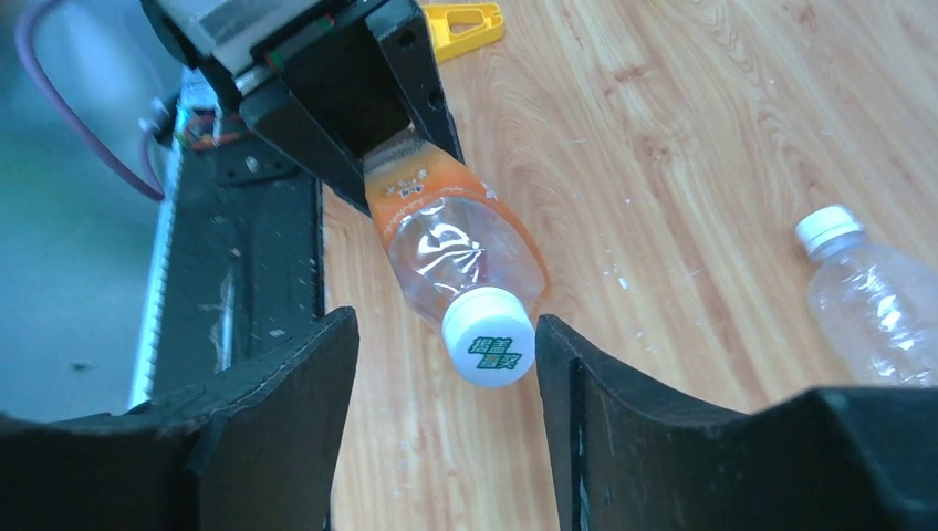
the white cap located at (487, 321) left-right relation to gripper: right
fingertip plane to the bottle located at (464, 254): 35 millimetres
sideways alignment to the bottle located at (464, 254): 6 millimetres right
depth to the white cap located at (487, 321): 151 millimetres
